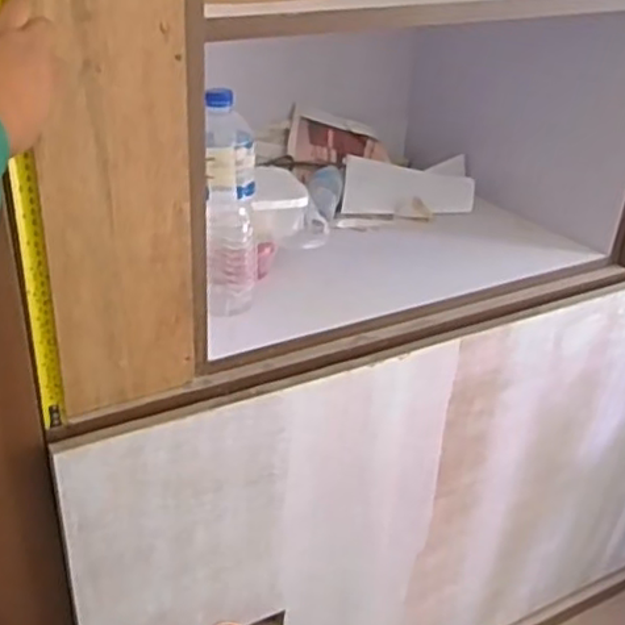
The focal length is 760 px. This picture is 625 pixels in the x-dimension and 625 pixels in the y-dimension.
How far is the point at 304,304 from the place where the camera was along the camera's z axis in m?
1.00

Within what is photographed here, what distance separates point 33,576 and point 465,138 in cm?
102.5

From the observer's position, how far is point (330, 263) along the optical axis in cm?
109.5

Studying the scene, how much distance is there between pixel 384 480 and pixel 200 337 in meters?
0.36

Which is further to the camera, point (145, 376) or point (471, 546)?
point (471, 546)

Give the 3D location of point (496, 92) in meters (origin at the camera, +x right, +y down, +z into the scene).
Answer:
(0.287, -0.348, 1.271)

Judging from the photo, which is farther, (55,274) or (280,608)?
(280,608)

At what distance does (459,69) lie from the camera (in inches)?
53.60

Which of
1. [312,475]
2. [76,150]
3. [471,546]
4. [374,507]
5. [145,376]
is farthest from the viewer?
[471,546]

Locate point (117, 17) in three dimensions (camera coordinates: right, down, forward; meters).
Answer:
(-0.166, -0.246, 0.640)

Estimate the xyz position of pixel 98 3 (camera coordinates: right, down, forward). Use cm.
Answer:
(-17.9, -25.3, 62.6)

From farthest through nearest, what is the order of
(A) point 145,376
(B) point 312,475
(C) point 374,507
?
(C) point 374,507 > (B) point 312,475 > (A) point 145,376

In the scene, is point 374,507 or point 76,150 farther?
point 374,507

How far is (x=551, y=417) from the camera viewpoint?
1.18 meters

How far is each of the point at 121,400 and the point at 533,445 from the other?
675mm

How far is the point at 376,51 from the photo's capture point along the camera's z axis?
55.03 inches

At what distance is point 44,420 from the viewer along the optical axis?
744 mm

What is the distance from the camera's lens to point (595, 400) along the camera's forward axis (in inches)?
47.73

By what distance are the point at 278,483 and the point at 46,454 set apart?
0.29 metres

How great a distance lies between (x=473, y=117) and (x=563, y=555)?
2.604 feet

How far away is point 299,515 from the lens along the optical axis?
964mm

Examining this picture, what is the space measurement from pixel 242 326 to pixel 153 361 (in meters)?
0.15

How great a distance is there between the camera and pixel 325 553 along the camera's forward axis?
40.14 inches
